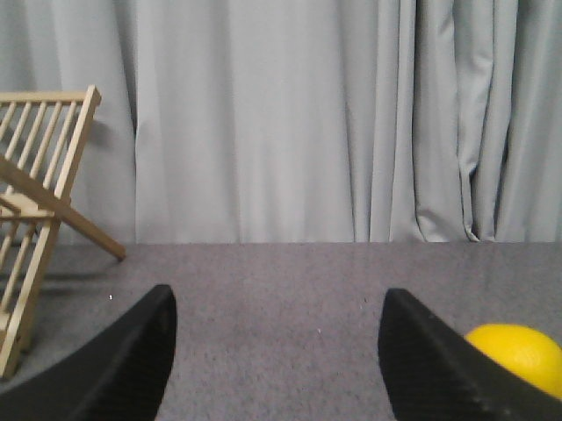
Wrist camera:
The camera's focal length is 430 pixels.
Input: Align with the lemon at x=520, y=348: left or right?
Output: right
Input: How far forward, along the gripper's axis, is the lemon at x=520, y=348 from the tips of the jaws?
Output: about 0.184 m
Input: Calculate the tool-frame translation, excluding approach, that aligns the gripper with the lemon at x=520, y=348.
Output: 0.194 m to the right / 0.167 m down
